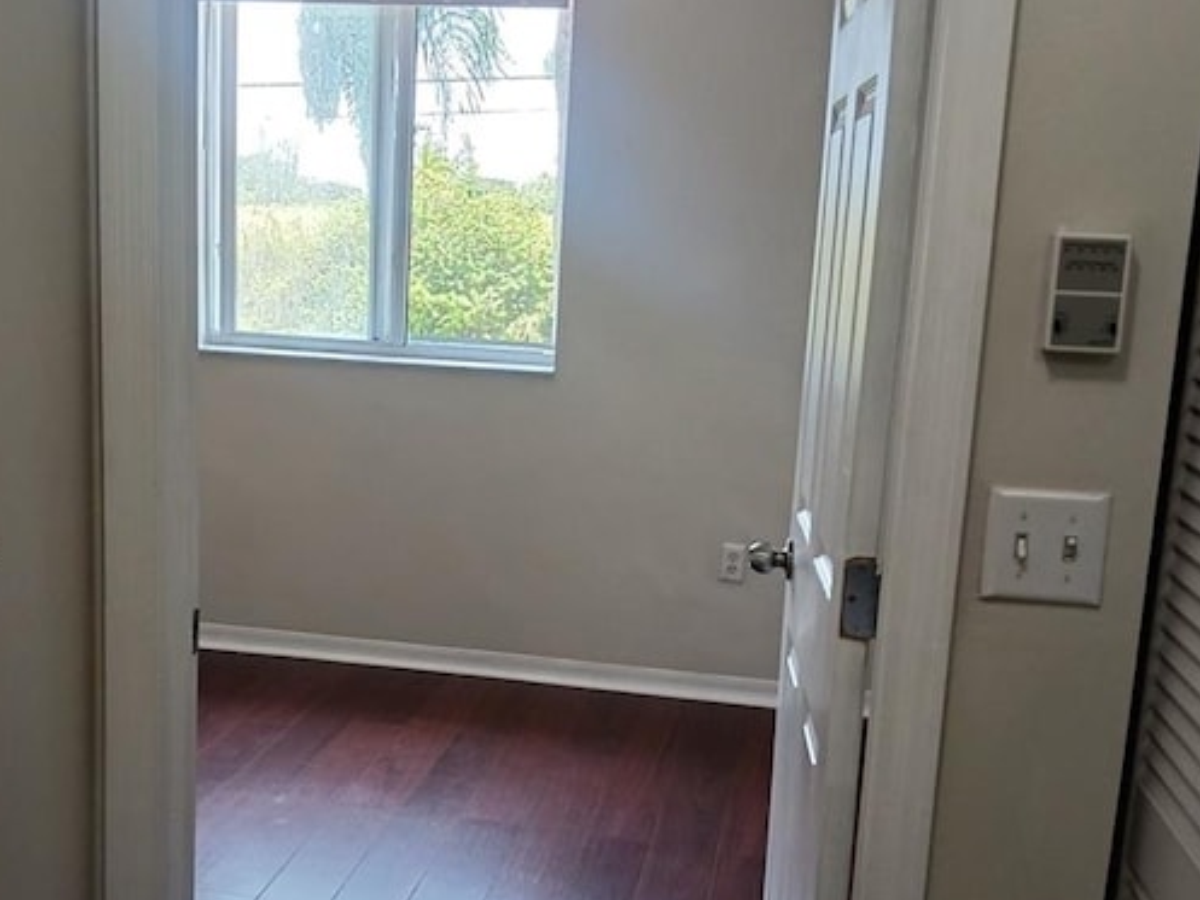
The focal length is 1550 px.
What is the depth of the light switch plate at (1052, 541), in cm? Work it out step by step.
Opposite edges: (983, 548), (1107, 548)
Actual size ~ 12.0 cm
Size in pixels = 1107 - 983 = 124 px
Depth = focal length * actual size / size in pixels = 1550 * 12.0 / 124 = 150.0 cm
